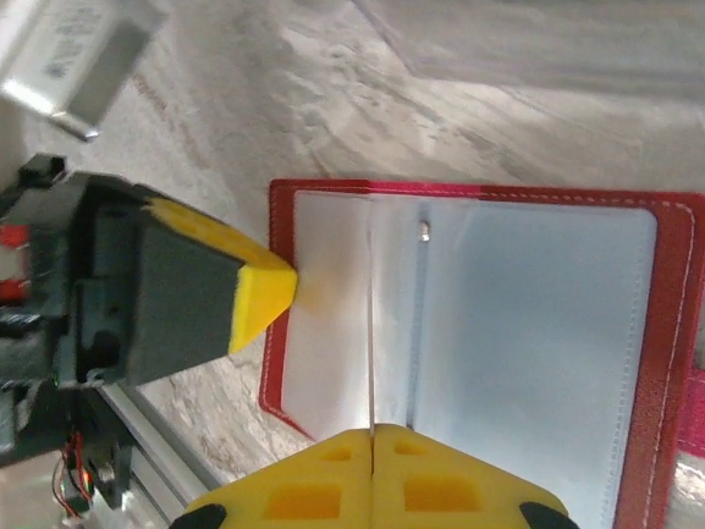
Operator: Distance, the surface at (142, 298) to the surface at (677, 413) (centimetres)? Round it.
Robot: approx 15 cm
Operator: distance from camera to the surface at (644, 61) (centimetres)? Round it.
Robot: The surface at (644, 61) sits about 11 cm away.
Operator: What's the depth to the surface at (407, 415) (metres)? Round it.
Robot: The camera is 0.16 m from the surface at (407, 415).
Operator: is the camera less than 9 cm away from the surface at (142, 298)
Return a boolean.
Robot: false
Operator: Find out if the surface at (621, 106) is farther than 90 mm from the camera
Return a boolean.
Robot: true
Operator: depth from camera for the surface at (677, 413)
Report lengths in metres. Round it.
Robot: 0.11 m, roughly.
